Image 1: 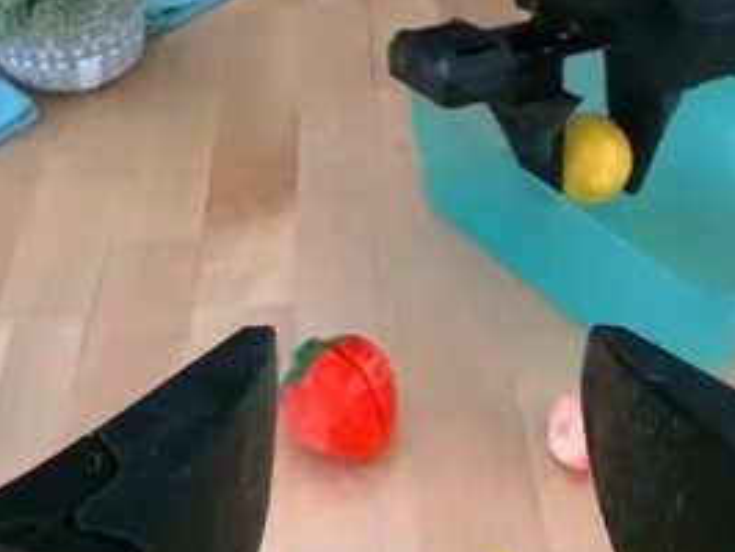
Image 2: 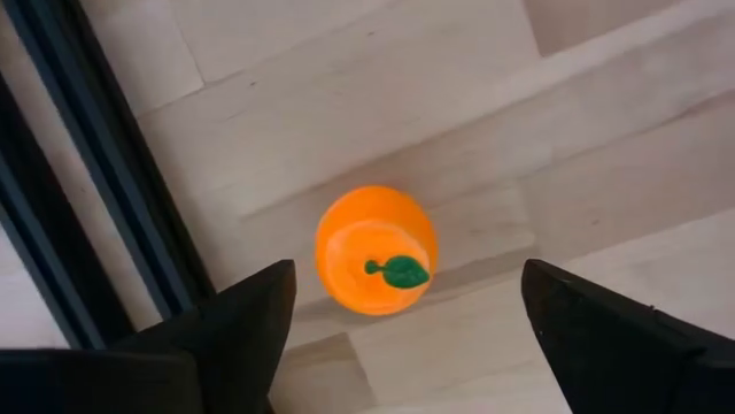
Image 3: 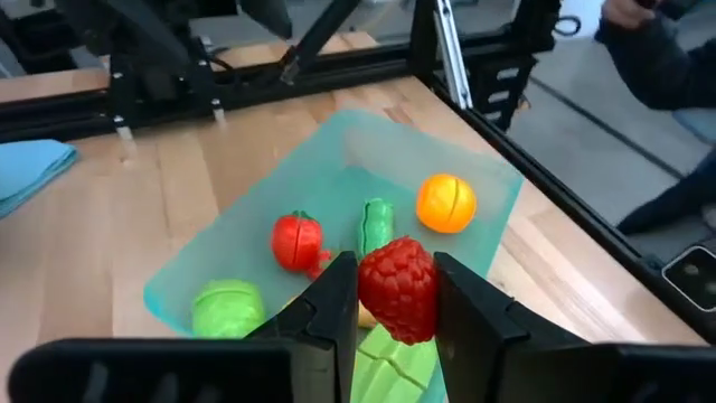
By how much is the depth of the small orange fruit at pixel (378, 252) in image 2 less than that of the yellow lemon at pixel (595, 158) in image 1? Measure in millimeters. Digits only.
280
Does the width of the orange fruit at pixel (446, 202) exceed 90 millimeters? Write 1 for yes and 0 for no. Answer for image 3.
0
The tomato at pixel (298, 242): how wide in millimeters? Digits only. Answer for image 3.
39
